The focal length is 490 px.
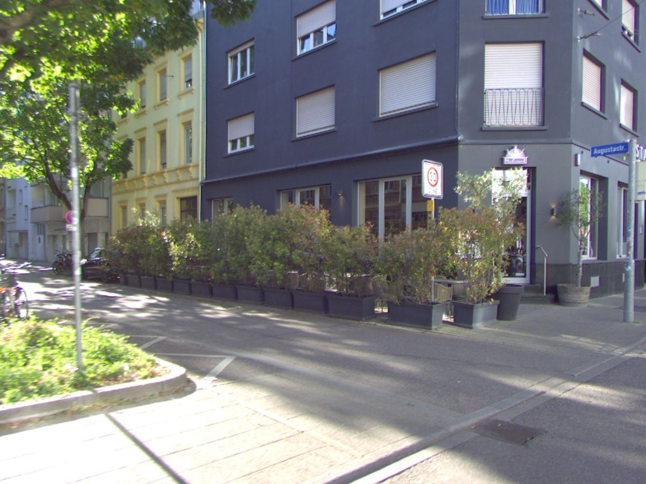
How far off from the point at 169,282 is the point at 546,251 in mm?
11037

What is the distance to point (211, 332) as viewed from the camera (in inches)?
330

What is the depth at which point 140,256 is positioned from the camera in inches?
632

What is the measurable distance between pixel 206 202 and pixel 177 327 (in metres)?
12.8

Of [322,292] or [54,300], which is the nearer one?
[322,292]

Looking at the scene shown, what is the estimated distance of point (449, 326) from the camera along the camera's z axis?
358 inches

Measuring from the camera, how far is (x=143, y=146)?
25957 mm

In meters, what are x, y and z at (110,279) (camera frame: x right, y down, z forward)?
(-8.87, 1.52, 19.79)

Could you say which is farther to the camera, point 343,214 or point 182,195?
point 182,195

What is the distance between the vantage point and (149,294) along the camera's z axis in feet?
48.0

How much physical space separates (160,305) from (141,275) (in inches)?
231

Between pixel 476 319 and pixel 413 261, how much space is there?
5.12ft

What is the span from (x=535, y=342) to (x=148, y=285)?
42.0ft

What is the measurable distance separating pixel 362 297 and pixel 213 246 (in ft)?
18.3

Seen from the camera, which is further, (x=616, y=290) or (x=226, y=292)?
(x=616, y=290)

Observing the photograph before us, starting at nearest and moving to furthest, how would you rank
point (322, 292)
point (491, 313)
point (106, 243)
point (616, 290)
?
point (491, 313) → point (322, 292) → point (616, 290) → point (106, 243)

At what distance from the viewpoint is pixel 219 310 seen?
36.2ft

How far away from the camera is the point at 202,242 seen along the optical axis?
13843mm

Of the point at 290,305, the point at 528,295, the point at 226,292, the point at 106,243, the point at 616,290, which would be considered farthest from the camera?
the point at 106,243

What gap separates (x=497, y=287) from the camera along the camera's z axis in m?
9.17

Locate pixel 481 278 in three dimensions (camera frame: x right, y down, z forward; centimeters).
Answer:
(304, 69, 985)

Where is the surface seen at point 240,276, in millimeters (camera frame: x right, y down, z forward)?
(-2223, 892, 12944)

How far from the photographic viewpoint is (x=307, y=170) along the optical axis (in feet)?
55.1
